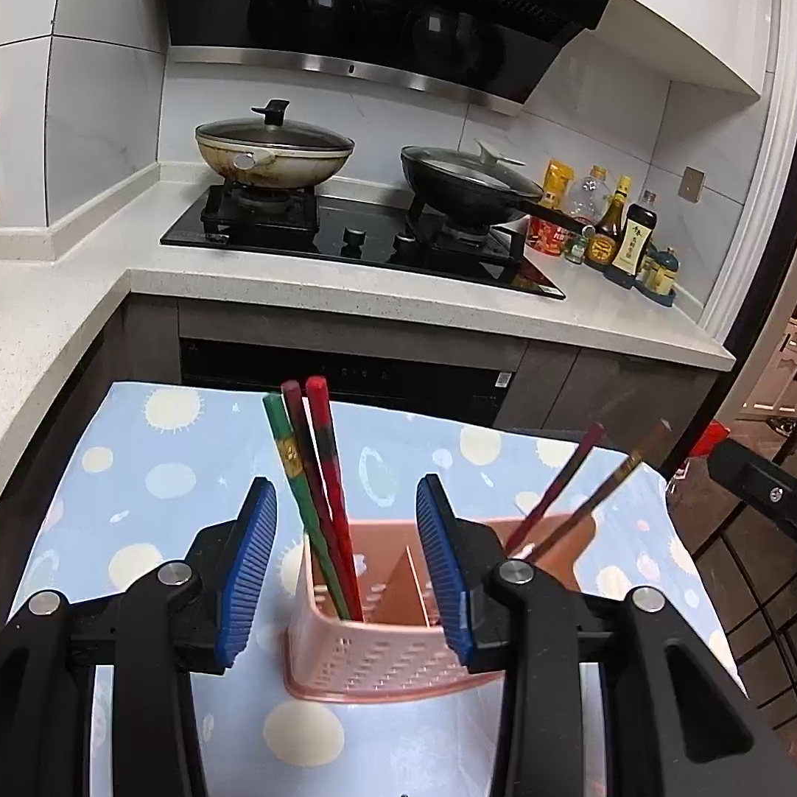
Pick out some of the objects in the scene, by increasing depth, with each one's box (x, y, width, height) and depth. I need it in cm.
red chopstick: [305, 376, 57, 232]; 18.0 cm
red chopstick: [281, 380, 81, 239]; 18.8 cm
green chopstick: [263, 393, 89, 228]; 19.2 cm
pink plastic utensil holder: [284, 517, 312, 186]; 20.7 cm
red chopstick: [504, 422, 101, 134]; 24.0 cm
black wok: [401, 142, 182, 89]; 79.0 cm
black gas stove: [161, 183, 405, 117]; 85.7 cm
dark sauce bottle: [603, 191, 54, 97]; 93.0 cm

